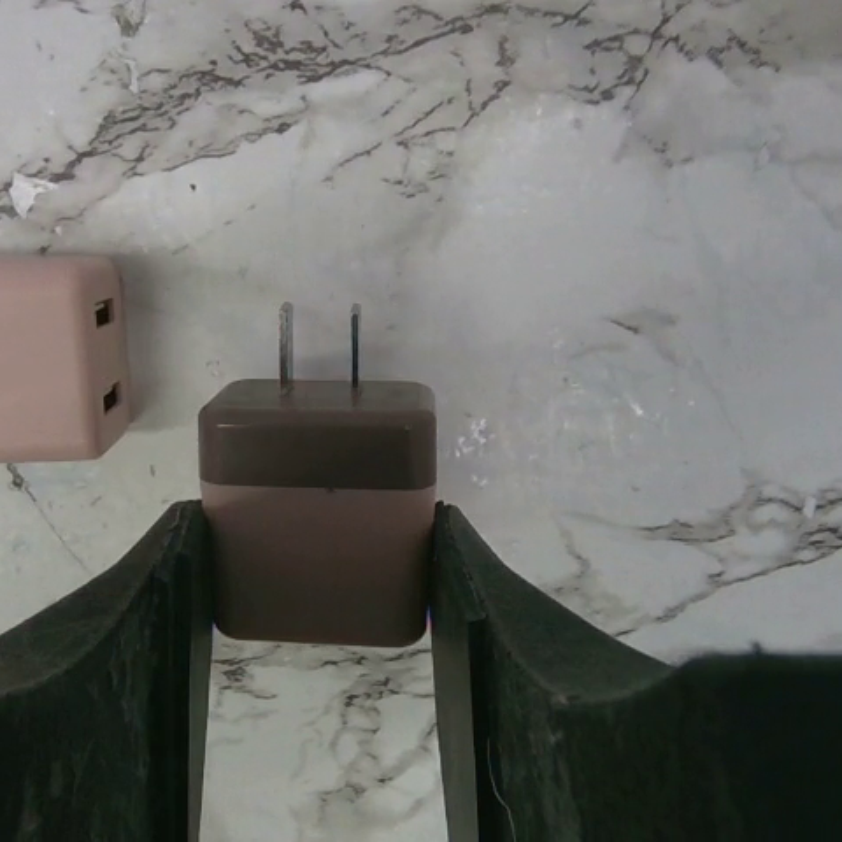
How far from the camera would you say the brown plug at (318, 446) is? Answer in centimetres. 13.2 centimeters
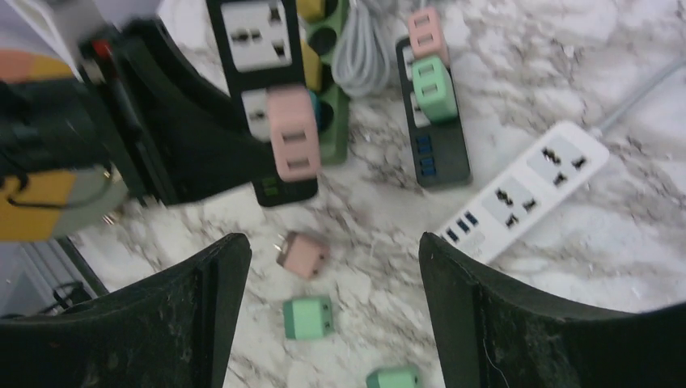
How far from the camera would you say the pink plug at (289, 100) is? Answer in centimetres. 20.2 centimeters
